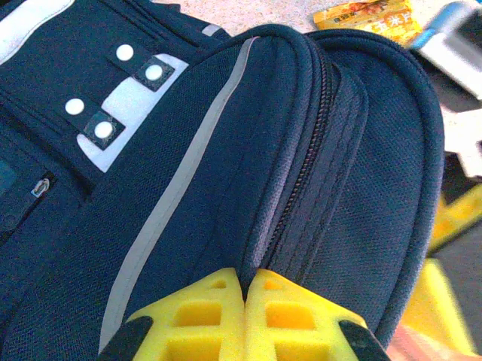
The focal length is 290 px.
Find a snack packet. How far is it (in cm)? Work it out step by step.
Location: (369, 16)
Edge pixels: (314, 23), (420, 23)
Apparent size = 420 - 314 = 106 px
True size ≈ 13.4 cm
Depth = focal length * true size / apparent size = 290 * 13.4 / 106 = 36.7 cm
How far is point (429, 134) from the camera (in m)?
0.099
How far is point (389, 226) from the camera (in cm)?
9.6
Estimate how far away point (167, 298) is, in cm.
7.2
